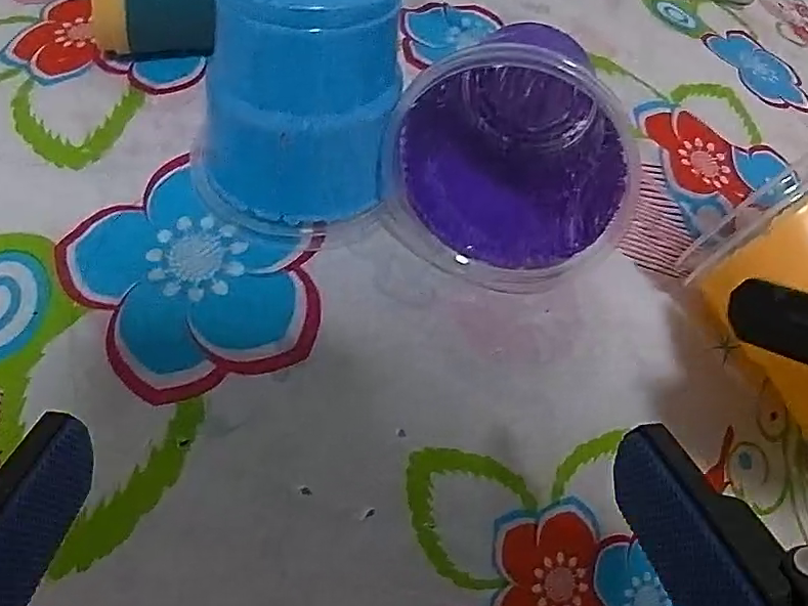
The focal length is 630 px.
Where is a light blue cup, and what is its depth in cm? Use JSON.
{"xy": [305, 57], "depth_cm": 16.2}
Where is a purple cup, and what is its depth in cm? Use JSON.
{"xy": [510, 164], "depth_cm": 21.6}
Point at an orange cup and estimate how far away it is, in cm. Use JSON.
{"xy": [801, 232], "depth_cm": 15.4}
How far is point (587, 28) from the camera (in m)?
0.33
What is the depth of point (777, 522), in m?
0.15
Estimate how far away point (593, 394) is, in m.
0.18
